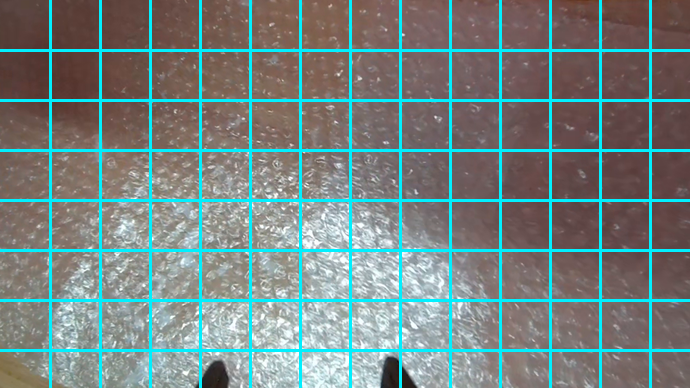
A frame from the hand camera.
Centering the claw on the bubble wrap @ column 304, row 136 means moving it 0.3 centimetres to the left and 0.6 centimetres up.
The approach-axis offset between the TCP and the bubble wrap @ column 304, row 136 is 14.5 centimetres.
